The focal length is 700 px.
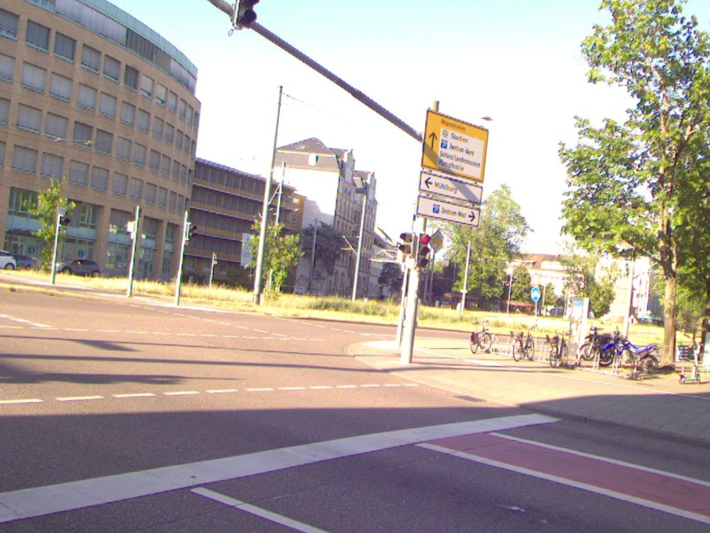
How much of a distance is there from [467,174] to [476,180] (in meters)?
0.32

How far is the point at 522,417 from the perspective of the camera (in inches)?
430

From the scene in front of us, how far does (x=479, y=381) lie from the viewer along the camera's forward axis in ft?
49.1

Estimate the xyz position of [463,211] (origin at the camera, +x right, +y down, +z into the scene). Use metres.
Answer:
(2.75, -1.30, 17.40)

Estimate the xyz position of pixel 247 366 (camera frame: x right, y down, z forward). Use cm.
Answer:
(-190, 174, 1269)

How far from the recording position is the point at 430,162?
16717mm

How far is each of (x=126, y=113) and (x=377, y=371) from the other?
66.1 m

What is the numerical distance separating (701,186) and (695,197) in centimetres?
459

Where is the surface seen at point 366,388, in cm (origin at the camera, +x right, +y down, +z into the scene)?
(22, 201, 1184)

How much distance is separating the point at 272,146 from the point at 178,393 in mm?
30334

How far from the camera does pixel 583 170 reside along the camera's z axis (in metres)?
27.3

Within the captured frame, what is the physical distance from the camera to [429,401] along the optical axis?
1136 centimetres

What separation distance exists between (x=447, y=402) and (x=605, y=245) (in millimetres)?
14918

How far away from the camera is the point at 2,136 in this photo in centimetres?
6265

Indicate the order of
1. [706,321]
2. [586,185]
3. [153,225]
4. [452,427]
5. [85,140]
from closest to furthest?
[452,427], [586,185], [706,321], [85,140], [153,225]

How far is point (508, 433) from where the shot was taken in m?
9.20

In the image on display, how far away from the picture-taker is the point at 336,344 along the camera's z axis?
2071 centimetres

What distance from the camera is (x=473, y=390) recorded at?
13627 mm

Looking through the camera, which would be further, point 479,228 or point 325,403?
point 479,228

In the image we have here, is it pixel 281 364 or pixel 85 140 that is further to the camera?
pixel 85 140

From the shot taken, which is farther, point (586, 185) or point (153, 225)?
point (153, 225)

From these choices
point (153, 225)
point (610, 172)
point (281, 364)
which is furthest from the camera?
point (153, 225)

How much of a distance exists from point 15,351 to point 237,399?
4.01 m
